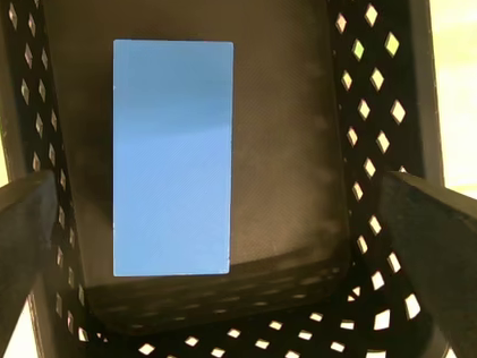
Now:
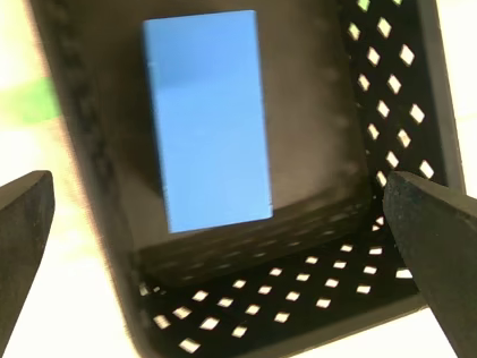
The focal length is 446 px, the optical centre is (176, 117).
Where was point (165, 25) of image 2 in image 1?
[138, 46]
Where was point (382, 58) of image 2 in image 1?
[372, 112]
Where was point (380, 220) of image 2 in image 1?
[356, 290]
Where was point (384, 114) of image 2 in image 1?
[370, 174]
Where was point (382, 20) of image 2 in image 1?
[376, 71]
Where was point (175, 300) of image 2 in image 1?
[116, 351]
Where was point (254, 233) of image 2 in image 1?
[216, 287]
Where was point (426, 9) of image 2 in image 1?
[422, 64]
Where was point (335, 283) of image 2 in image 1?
[296, 357]
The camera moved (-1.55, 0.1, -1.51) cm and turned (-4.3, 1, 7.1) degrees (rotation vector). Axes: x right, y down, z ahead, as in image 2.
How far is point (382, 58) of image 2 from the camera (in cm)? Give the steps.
In image 1: (372, 112)
Lens distortion: small
Without the rotation = (372, 112) rotated by (4.3, -1, -7.1) degrees = (360, 55)
Parallax in x = 360 - 382 = -22 px
Pixels from centre = 360 - 176 = 184 px
Depth = (focal length · move right - pixels from centre · move ahead) / parallax = (446 · (-1.55) - 184 · (-1.51)) / (-22) = (-691.3 - (-277.84)) / (-22) = -413.46 / (-22) = 18.8 cm
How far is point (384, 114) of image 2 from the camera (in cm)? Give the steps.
In image 1: (370, 174)
Lens distortion: small
Without the rotation = (370, 174) rotated by (4.3, -1, -7.1) degrees = (363, 116)
Parallax in x = 363 - 384 = -21 px
Pixels from centre = 363 - 176 = 187 px
Depth = (focal length · move right - pixels from centre · move ahead) / parallax = (446 · (-1.55) - 187 · (-1.51)) / (-21) = (-691.3 - (-282.37)) / (-21) = -408.93 / (-21) = 19.5 cm
